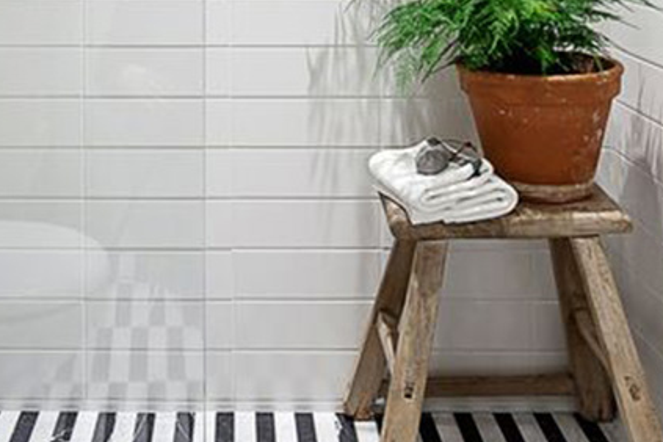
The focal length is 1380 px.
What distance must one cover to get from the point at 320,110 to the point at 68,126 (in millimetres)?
1138

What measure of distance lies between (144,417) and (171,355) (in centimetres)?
9

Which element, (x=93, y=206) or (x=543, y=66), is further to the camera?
(x=543, y=66)

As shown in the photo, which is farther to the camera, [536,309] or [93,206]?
[536,309]

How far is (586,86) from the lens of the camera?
250 centimetres

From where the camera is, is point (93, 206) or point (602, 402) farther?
point (602, 402)

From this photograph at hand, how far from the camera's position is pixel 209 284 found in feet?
6.46

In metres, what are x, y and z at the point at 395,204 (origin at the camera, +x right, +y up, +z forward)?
(0.12, 0.03, 2.59)

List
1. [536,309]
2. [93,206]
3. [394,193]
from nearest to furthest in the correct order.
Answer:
[93,206] → [394,193] → [536,309]

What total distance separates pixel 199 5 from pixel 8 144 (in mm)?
318

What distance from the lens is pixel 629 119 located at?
9.47 feet

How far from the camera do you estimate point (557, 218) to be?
2.48 meters

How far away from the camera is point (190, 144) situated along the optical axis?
6.07ft

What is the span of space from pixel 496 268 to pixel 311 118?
0.54 m

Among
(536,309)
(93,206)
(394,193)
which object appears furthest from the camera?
(536,309)

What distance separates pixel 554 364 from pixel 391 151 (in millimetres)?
698

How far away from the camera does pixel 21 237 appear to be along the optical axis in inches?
69.5

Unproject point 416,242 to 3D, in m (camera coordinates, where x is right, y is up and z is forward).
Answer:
(0.15, -0.04, 2.58)

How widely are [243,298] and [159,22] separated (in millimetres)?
1091

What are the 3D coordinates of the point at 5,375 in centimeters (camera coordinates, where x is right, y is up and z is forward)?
(-43, -20, 179)

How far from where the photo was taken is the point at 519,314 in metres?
3.06

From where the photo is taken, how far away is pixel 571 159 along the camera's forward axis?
2542 mm

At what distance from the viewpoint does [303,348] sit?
2935mm
